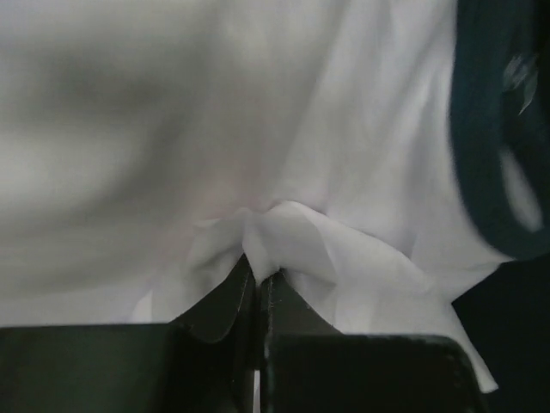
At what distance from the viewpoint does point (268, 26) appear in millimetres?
151

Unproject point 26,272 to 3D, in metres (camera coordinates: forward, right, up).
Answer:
(0.165, -0.127, -0.031)

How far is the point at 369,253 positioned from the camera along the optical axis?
15.9 cm

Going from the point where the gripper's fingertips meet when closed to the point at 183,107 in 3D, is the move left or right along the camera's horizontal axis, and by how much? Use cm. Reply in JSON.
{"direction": "left", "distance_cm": 4.0}

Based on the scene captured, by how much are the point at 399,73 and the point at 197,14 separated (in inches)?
3.78

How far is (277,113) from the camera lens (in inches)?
6.30

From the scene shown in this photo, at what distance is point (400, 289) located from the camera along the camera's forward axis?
0.527ft

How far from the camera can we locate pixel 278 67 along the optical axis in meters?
0.154

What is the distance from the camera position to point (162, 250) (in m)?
0.176

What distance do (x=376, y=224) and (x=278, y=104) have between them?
0.075 m

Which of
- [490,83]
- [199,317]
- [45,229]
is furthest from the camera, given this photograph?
[45,229]

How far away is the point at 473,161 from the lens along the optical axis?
14.9 cm

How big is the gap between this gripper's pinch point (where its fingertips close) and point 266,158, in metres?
0.052

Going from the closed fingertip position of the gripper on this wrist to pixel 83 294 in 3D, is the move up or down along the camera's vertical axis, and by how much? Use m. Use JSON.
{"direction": "down", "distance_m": 0.021}

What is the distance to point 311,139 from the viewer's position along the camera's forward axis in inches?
6.32

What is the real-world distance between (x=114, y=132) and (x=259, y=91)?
75 mm

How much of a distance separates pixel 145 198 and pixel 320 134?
0.310 feet

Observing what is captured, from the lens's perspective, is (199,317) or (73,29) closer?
(199,317)

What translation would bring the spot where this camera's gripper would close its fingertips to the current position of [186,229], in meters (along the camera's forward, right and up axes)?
(0.026, -0.041, 0.014)

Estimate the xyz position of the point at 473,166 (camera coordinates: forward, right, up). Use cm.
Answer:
(15.0, 8.7, 1.9)

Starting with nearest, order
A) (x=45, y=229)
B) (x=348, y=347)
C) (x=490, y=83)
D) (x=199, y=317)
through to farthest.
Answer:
(x=348, y=347) < (x=199, y=317) < (x=490, y=83) < (x=45, y=229)

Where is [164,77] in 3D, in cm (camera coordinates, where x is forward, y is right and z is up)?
(16.0, -5.6, 6.3)

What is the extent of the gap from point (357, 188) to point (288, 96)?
5.4 centimetres

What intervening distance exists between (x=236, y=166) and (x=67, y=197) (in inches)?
3.43

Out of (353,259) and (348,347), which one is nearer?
(348,347)

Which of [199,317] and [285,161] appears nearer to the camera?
[199,317]

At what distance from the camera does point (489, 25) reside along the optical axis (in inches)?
5.40
